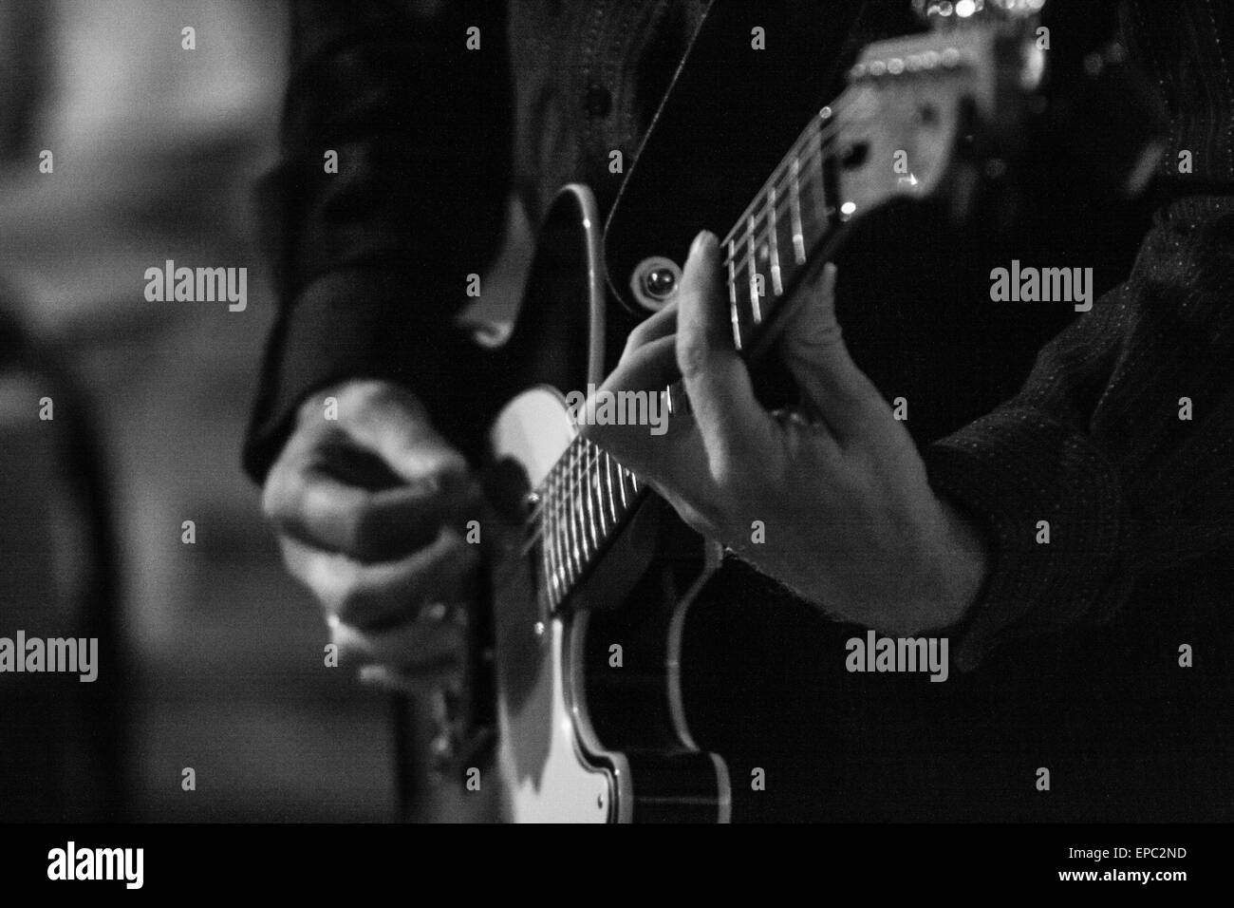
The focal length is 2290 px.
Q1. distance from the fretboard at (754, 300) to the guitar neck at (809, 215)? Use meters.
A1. About 0.075 m, straight-line.

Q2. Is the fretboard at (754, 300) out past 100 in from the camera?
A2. No.

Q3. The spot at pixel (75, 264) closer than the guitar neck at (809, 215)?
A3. No.

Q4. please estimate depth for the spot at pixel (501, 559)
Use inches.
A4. Looks like 59.8 in.

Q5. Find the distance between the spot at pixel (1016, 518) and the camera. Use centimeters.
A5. Depth: 135.2 cm.

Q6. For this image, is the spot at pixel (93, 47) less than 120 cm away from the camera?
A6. No.

